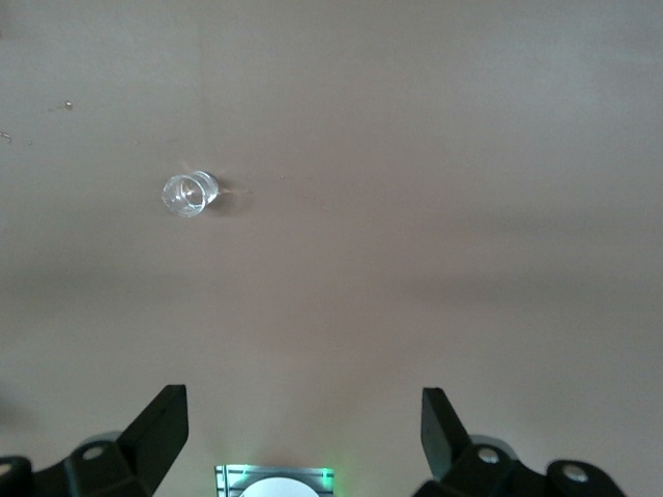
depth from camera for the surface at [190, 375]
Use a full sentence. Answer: The surface at [190, 375] sits 60.7 cm from the camera.
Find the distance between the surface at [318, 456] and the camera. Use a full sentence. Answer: The surface at [318, 456] sits 65.5 cm from the camera.
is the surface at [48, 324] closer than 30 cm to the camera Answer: No.
